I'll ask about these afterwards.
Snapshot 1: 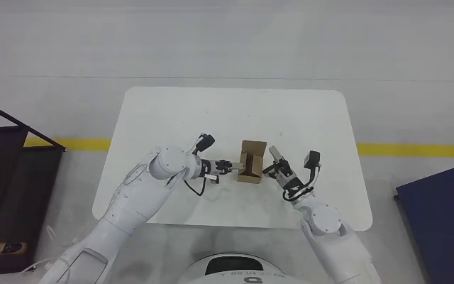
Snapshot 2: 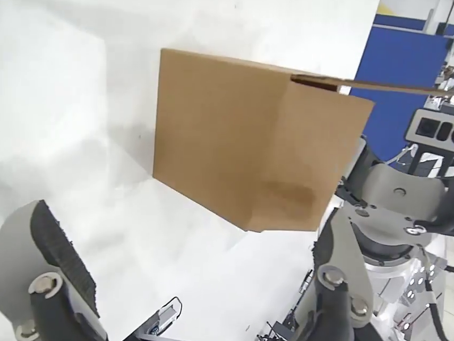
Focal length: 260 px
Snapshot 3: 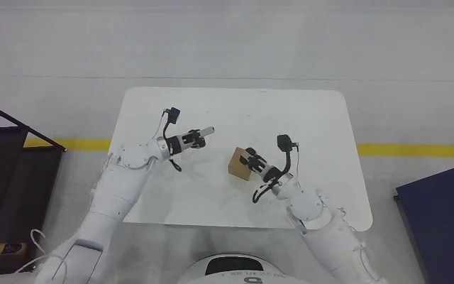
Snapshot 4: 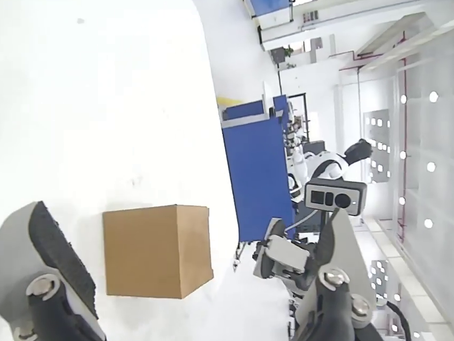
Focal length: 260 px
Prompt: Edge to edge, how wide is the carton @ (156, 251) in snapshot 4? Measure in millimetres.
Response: 102 millimeters, roughly.

